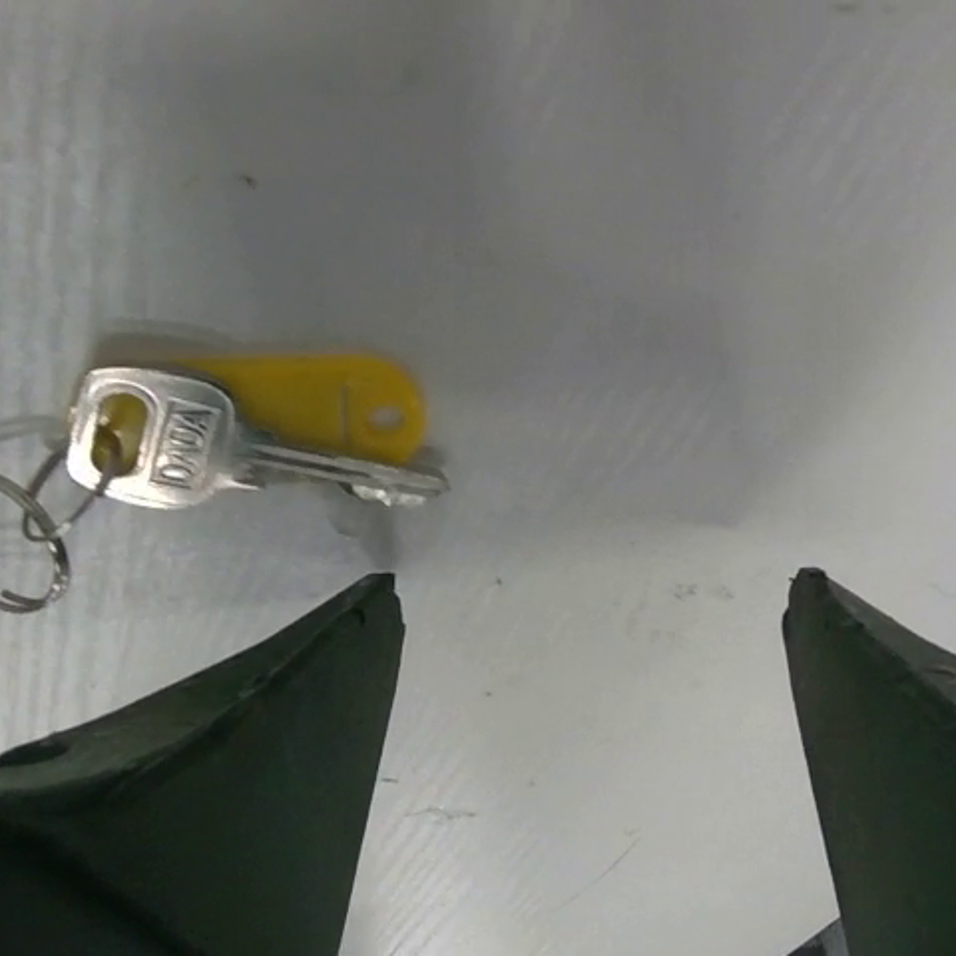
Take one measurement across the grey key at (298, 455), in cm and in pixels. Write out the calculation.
True size ≈ 5.9 cm
Opposite edges: (72, 427), (443, 474)
Size in pixels = √((443 − 72)² + (474 − 427)²) = 374 px
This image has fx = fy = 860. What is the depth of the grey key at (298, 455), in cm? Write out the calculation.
Depth = focal length × true size / size in pixels = 860 × 5.9 / 374 = 13.6 cm
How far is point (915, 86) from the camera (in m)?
0.13
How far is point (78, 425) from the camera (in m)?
0.13
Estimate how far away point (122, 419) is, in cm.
12.9
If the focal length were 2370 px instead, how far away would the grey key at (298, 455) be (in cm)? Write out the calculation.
Depth = focal length × true size / size in pixels = 2370 × 5.9 / 374 = 37.4 cm
